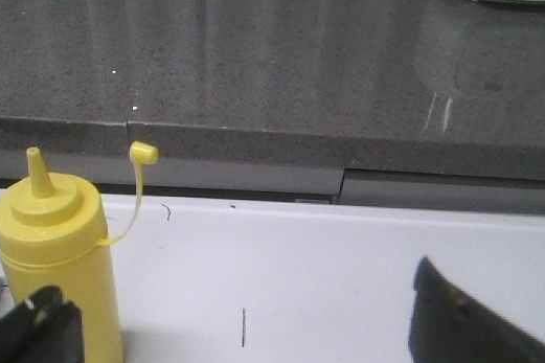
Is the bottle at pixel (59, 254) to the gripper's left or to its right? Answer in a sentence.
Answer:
Aligning the TCP with the bottle at pixel (59, 254) requires a shift to the left.
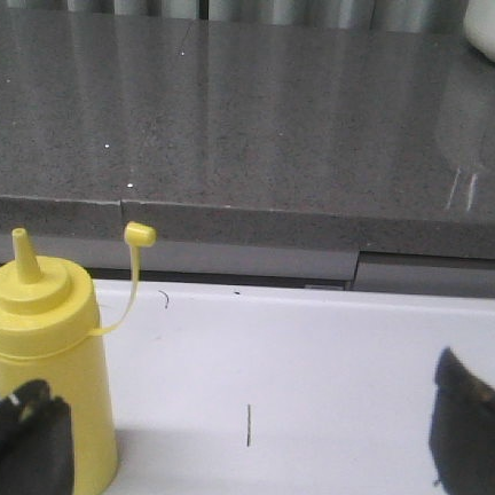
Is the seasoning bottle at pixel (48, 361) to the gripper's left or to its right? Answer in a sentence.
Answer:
Aligning the TCP with the seasoning bottle at pixel (48, 361) requires a shift to the left.
